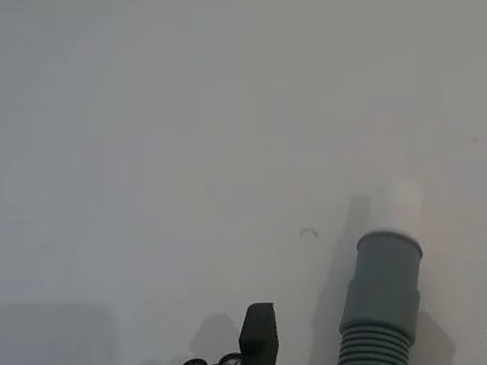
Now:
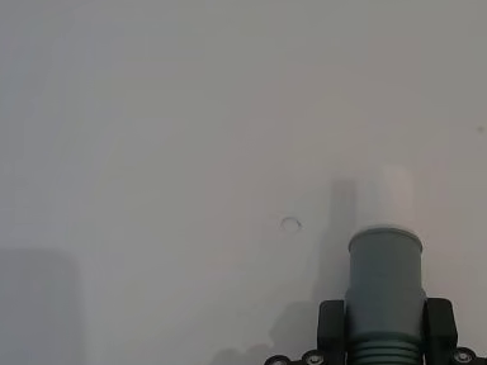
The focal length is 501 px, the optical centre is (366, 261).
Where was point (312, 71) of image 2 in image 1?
[319, 101]
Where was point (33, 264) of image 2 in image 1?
[88, 285]
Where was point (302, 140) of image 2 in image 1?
[313, 162]
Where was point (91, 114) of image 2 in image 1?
[130, 154]
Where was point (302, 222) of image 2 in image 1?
[316, 234]
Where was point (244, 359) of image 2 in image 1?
hidden
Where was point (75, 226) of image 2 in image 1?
[121, 250]
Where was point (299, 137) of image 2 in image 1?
[311, 159]
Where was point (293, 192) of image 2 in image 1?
[307, 208]
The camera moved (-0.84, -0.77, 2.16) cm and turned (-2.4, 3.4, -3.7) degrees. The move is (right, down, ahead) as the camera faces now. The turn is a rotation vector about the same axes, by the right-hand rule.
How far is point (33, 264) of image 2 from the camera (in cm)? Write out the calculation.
Same point in image 1: (88, 285)
Lens distortion: small
Without the rotation = (88, 285) rotated by (2.4, -3.4, 3.7) degrees = (48, 245)
Disparity in y = 245 − 264 = -19 px
Pixels from centre = 245 − 261 = -16 px
Depth = (focal length × move down − pixels from centre × move ahead) / disparity = (501 × (-0.77) − (-16) × 2.16) / (-19) = (-385.77 − (-34.56)) / (-19) = -351.21 / (-19) = 18.5 cm
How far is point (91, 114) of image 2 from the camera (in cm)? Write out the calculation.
Same point in image 1: (130, 154)
Lens distortion: small
Without the rotation = (130, 154) rotated by (2.4, -3.4, 3.7) degrees = (98, 112)
Disparity in x = 98 − 91 = 7 px, too small to triangulate
Depth ≈ 20.7 cm
